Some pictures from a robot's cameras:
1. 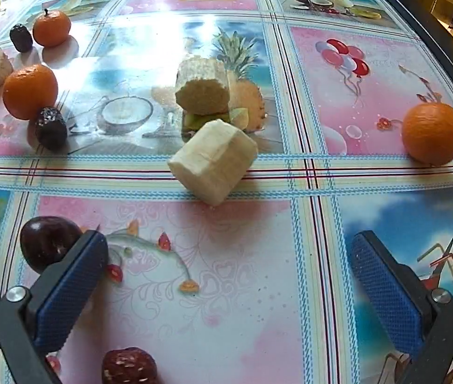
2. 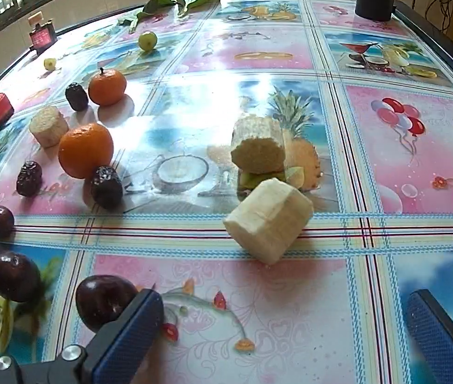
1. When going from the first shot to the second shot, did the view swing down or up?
Up
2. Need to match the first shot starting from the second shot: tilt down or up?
Down
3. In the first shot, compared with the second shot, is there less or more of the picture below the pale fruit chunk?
More
